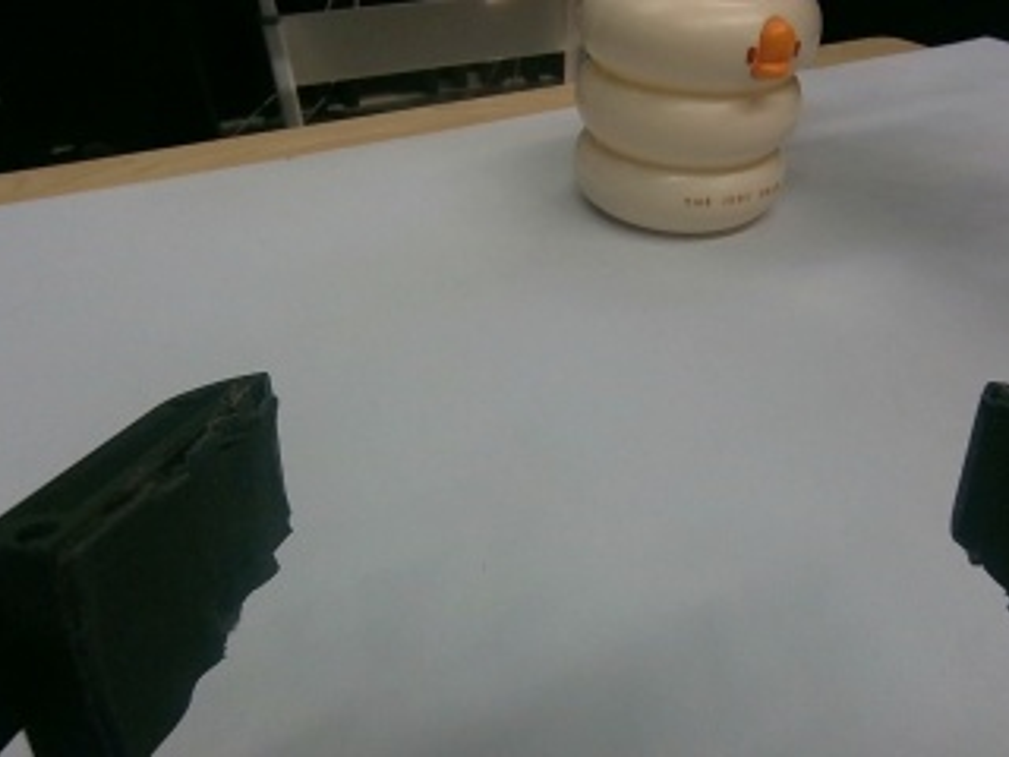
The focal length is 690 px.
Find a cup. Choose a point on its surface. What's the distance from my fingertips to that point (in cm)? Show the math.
Where the fingertips would meet: pixel (613, 425), depth ≈ 11.4 cm
Cup: pixel (692, 127), depth ≈ 28.2 cm
Forward = object depth - fingertip depth = 28.2 - 11.4 = 16.8 cm
Right of the fingertips ≈ 4.7 cm
Down from the fingertips ≈ -11.1 cm
Straight-line distance = sqrt(forward^2 + right^2 + down^2) = sqrt(16.8^2 + 4.7^2 + (-11.1)^2) = 20.7 cm
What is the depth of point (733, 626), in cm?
17.3
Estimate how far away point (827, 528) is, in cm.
19.6
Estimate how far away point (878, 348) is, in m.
0.261
